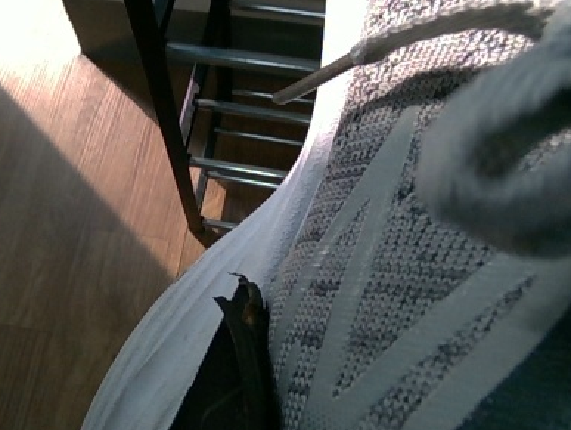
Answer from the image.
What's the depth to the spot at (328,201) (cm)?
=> 9.0 centimeters.
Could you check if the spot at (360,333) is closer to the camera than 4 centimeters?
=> No.
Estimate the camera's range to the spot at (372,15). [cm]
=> 9.7 centimeters.
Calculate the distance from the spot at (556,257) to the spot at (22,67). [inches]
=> 31.5 inches.
